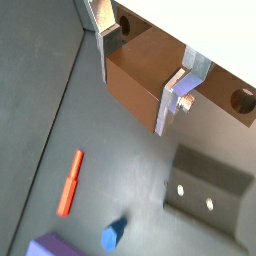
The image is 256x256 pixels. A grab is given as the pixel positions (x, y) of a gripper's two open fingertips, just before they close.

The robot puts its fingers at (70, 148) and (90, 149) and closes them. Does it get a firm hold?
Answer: No

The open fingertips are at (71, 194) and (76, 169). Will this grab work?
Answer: No

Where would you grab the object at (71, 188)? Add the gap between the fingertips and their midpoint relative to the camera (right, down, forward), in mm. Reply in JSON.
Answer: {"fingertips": [[62, 179], [84, 186]], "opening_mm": 51, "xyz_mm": [-108, 84, 327]}

